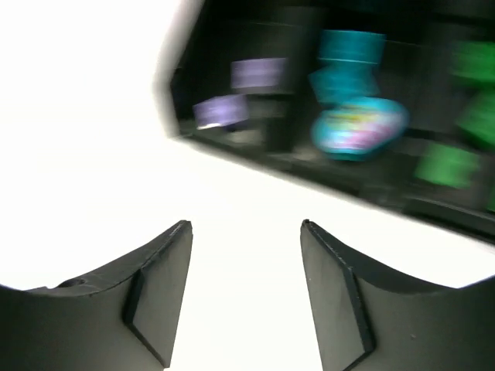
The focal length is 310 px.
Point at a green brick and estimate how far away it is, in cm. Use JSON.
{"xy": [447, 165], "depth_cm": 25.0}
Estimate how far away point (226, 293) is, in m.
0.333
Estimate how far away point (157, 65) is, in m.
0.413
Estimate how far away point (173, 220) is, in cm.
36.8
